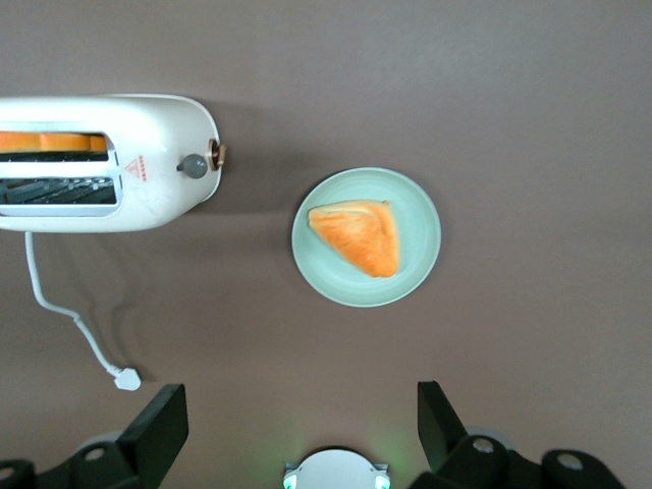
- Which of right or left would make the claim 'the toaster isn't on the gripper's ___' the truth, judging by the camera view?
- right
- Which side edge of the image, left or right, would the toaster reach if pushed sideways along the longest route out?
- right
